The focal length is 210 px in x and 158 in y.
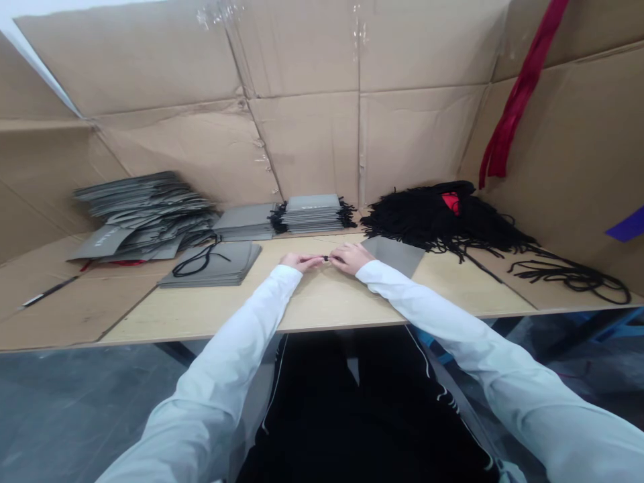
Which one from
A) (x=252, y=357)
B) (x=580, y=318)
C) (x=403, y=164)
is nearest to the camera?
(x=252, y=357)

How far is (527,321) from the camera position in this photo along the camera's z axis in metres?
0.852

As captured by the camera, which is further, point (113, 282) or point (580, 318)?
point (580, 318)

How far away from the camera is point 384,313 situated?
34.3cm

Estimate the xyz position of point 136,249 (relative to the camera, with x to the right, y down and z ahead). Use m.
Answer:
(-0.462, 0.028, 0.539)

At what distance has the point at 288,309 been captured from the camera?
14.66 inches

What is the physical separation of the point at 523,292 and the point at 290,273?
40.8cm

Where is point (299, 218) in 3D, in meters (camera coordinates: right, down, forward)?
(-0.068, -0.093, 0.636)

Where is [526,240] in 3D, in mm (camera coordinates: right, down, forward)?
(481, -3, 488)

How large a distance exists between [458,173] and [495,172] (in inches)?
7.75

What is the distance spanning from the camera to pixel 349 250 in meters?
0.408

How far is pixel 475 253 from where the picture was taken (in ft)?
1.544

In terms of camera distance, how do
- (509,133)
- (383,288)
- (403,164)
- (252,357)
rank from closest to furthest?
(252,357)
(383,288)
(509,133)
(403,164)

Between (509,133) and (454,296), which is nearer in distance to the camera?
(454,296)

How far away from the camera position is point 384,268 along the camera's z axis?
37.5 cm

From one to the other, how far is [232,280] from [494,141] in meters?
0.734

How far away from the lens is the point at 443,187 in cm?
60.9

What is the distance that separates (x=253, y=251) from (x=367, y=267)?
1.038 feet

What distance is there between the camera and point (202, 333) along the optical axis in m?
0.342

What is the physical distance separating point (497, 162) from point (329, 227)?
47.8 centimetres

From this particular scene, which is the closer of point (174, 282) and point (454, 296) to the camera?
point (454, 296)

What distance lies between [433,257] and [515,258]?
160 millimetres

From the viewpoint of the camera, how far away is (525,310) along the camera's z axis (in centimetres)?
32.2
